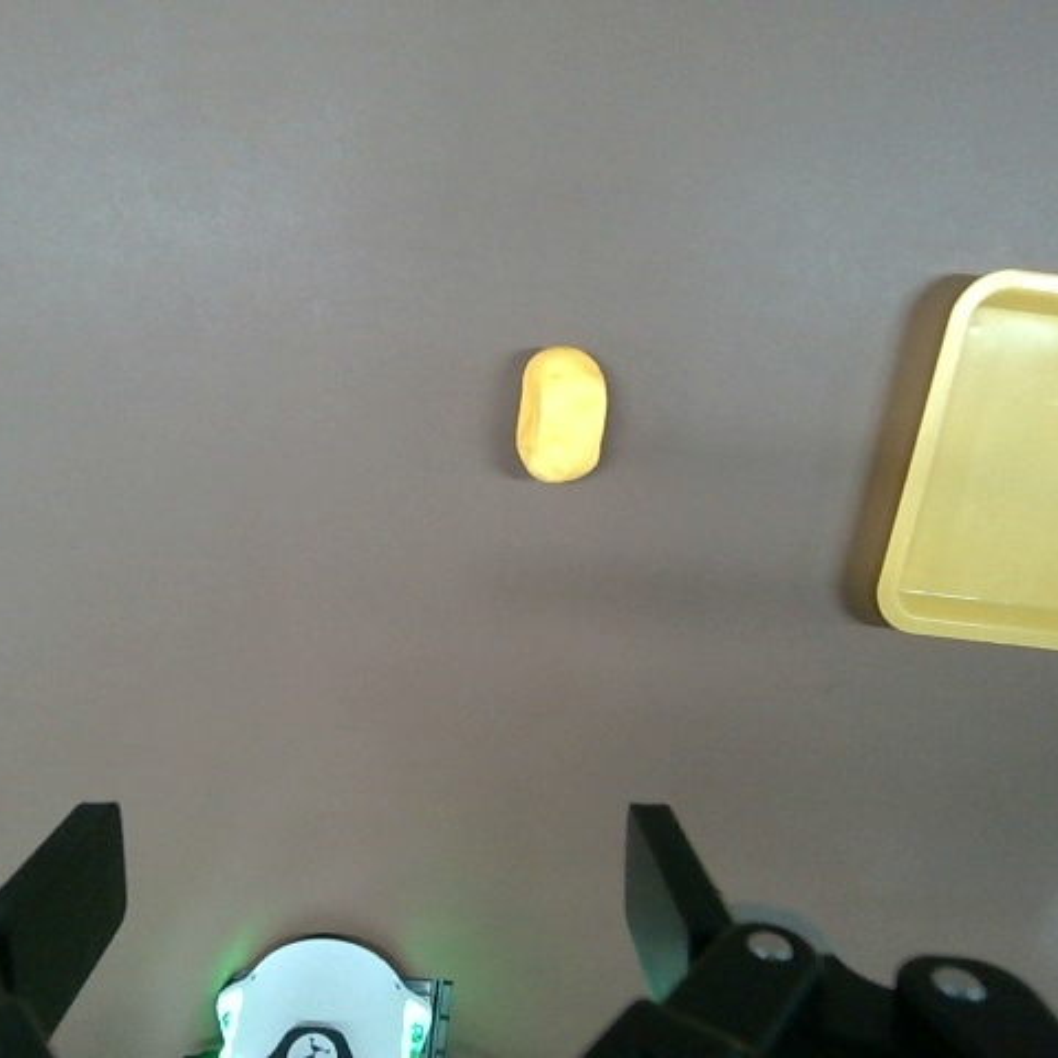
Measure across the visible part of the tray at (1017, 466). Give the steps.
Real size ≈ 26.6 cm
Edges: (1000, 642), (1040, 274)
Size in pixels = sqrt((1040 - 1000)^2 + (642 - 274)^2) = 370 px
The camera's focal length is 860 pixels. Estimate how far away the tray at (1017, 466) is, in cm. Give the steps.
Depth = focal length * real size / size in pixels = 860 * 26.6 / 370 = 61.8 cm
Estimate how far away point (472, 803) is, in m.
0.699
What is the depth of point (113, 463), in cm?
63.1
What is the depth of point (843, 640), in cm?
65.8
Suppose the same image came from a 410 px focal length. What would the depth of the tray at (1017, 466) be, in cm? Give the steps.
Depth = focal length * real size / size in pixels = 410 * 26.6 / 370 = 29.5 cm
